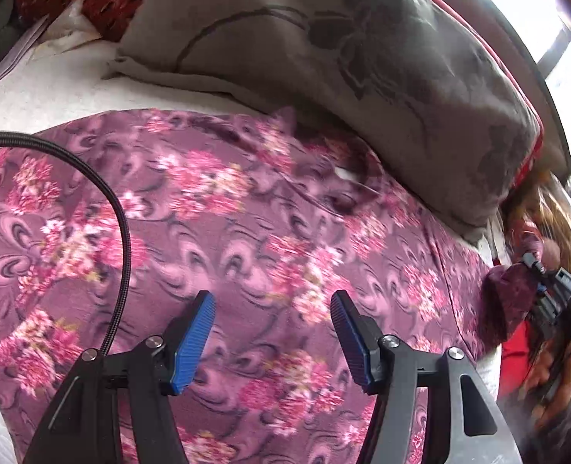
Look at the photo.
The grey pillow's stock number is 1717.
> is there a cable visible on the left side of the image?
Yes, there is.
> what depth is the large grey pillow at <361, 70> at
Give it in centimeters. No need to be exact.
about 17 centimetres
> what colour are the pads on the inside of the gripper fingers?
The pads are blue.
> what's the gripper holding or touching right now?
It isn't clearly holding anything; its jaws are open over the patterned fabric.
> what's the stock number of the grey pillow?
The grey pillow's stock number is 1717.
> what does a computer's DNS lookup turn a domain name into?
An IP address.
